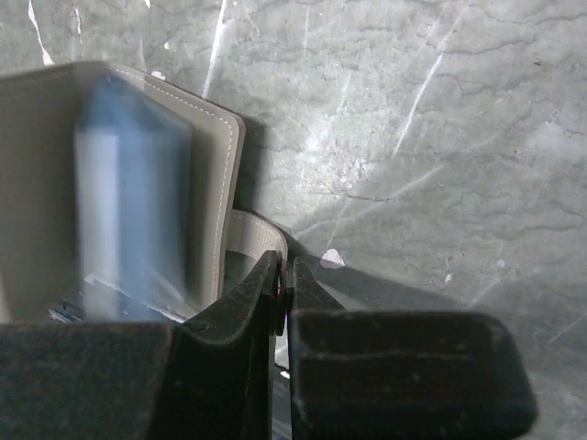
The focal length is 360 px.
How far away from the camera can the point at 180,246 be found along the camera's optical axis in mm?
158

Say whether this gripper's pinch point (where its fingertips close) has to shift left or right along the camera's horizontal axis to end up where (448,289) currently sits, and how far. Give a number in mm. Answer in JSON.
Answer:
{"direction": "right", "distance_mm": 54}

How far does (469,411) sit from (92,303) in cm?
18.0

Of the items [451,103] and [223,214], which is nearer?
[451,103]

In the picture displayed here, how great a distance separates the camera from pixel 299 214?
142 mm

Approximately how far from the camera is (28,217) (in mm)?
139

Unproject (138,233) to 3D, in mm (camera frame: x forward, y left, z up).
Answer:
(145, 66, -6)

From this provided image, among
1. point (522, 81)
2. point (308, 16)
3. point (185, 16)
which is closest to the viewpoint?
point (522, 81)

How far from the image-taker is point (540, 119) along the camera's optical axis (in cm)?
9.2

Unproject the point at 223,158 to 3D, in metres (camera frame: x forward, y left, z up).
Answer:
(0.140, 0.030, 0.023)

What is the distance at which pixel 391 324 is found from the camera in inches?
1.31

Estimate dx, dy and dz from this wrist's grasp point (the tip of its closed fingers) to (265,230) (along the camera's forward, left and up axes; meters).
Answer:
(0.003, 0.012, 0.011)

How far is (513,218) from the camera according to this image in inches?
4.12

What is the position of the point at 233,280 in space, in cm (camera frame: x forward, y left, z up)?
(17.6, 3.3, -3.1)

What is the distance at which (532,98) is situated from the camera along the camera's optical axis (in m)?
0.092

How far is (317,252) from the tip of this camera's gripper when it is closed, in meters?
0.011

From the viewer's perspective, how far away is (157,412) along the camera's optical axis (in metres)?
0.030

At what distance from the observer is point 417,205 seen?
118 mm

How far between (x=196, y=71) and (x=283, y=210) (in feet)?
0.212

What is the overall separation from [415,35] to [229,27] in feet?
0.215

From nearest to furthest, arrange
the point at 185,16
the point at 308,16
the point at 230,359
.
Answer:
the point at 230,359, the point at 308,16, the point at 185,16

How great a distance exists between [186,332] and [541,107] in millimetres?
100

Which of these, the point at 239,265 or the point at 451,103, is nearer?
the point at 451,103

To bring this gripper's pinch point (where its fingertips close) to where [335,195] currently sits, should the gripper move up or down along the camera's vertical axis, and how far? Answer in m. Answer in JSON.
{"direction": "up", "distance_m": 0.025}

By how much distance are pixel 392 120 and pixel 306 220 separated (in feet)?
0.167

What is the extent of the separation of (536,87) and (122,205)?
5.62 inches

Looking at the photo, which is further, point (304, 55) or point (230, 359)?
point (304, 55)
